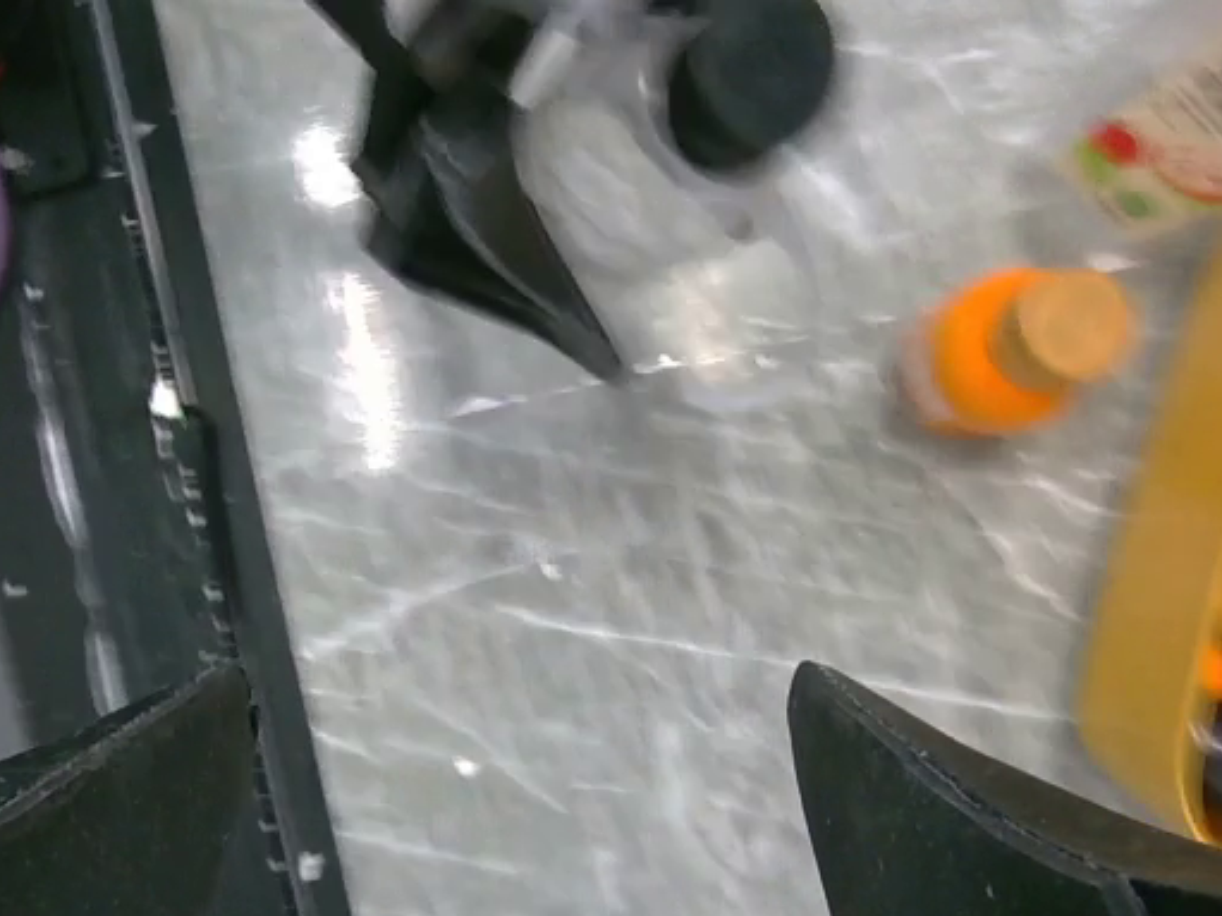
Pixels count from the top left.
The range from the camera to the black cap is 164 millimetres.
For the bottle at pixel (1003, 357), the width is 59 millimetres.
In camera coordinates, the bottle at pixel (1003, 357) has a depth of 340 millimetres.
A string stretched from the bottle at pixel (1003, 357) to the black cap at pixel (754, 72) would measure 219 millimetres.
